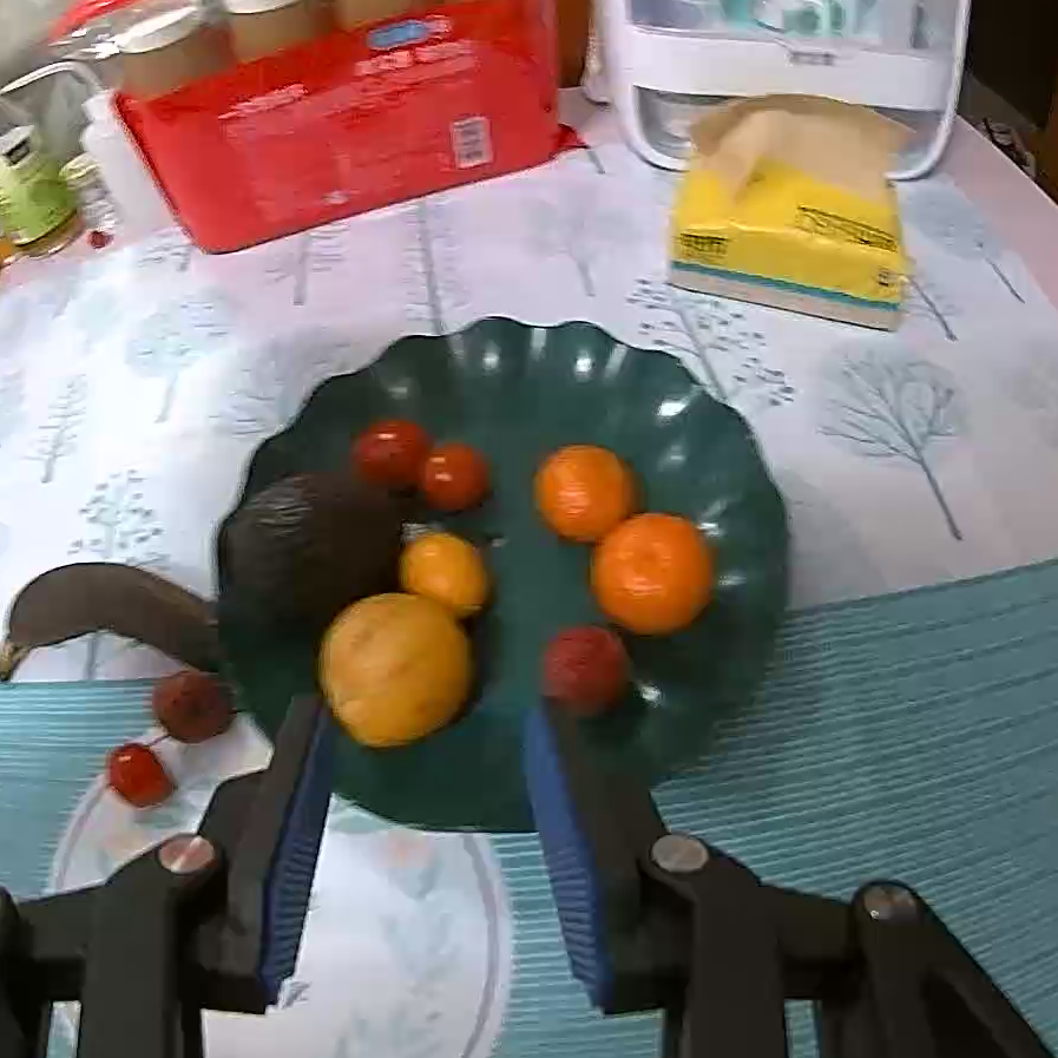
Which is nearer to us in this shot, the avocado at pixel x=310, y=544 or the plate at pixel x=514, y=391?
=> the avocado
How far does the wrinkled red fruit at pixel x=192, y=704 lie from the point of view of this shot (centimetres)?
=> 27.6 cm
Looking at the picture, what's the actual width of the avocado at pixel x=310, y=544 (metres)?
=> 0.075 m
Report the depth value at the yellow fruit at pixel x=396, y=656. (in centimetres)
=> 23.7 cm
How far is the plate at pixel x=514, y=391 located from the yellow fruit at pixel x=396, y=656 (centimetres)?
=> 16.3 cm
